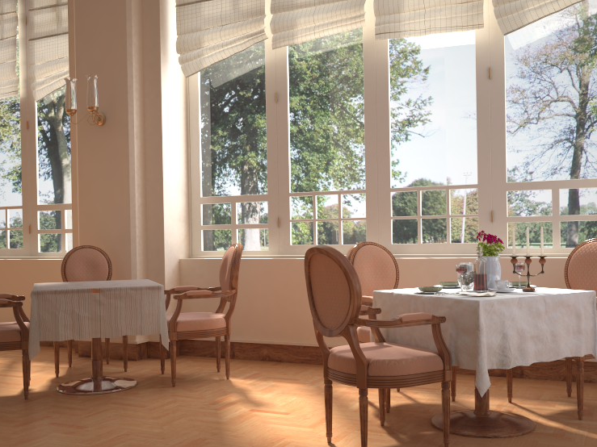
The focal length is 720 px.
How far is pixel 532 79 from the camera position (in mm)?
4875

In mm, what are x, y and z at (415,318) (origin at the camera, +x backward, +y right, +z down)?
(-3105, 509, 413)

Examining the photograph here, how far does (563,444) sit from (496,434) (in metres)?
0.30

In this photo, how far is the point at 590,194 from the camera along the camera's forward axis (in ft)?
15.5

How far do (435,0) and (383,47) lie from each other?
536mm

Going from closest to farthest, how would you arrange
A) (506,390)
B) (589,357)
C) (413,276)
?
(589,357), (506,390), (413,276)

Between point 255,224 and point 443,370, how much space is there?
2861mm

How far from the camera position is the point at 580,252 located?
13.7 feet

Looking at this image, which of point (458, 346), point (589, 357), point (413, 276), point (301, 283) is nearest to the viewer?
point (458, 346)

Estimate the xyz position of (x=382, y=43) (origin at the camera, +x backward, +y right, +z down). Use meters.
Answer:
(-5.34, 0.62, -1.34)

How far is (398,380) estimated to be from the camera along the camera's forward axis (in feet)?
10.1

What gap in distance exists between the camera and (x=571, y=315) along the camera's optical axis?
3.39 meters

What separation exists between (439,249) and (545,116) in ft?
3.79

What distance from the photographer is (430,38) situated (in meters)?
5.19

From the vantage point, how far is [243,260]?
5.66m

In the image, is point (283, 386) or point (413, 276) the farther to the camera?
point (413, 276)

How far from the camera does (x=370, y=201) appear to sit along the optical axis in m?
5.37

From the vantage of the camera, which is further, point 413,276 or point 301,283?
point 301,283

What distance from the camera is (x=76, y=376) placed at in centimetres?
509

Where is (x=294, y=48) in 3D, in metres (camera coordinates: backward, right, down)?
(-5.66, -0.03, -1.37)

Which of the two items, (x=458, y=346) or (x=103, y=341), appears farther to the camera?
(x=103, y=341)

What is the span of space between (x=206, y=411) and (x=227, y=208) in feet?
7.46

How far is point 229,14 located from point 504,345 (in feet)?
12.0
